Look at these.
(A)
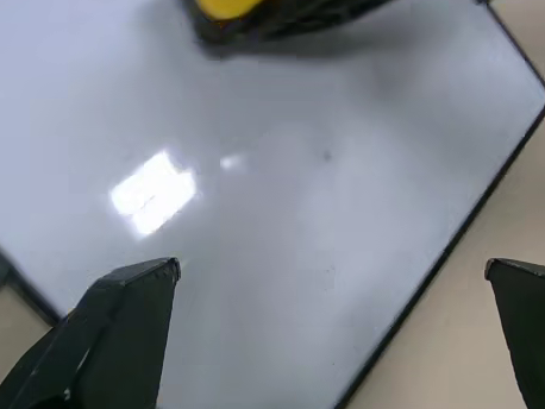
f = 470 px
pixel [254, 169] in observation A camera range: 0.161 m
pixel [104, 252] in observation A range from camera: 0.132 m
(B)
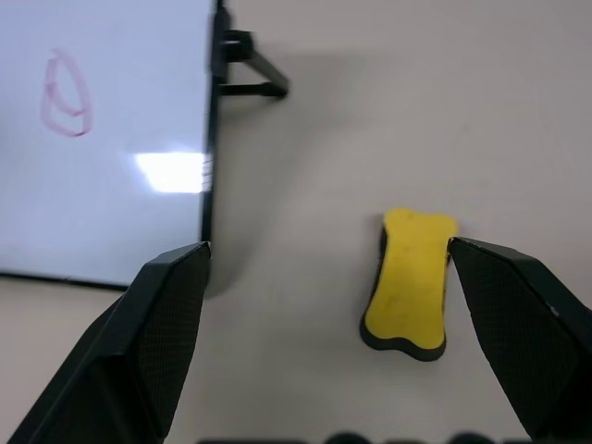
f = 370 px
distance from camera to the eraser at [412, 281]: 0.179 m
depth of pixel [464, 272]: 0.097 m
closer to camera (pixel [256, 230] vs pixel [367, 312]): pixel [367, 312]
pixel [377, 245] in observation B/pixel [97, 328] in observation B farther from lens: pixel [377, 245] in observation B
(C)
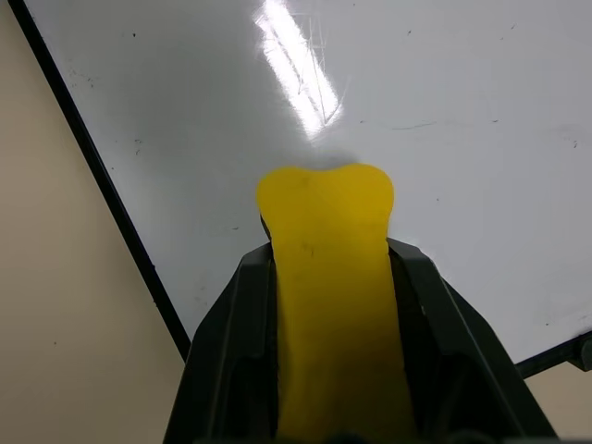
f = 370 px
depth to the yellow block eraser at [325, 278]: 0.079 m
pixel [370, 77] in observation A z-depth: 0.191 m
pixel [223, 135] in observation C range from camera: 0.108 m
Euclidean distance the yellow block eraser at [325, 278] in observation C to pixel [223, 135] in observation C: 0.055 m
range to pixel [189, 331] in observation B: 0.085 m
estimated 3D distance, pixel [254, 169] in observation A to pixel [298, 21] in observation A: 0.052 m
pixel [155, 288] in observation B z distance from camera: 0.069 m
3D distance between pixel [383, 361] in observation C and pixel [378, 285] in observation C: 0.015 m
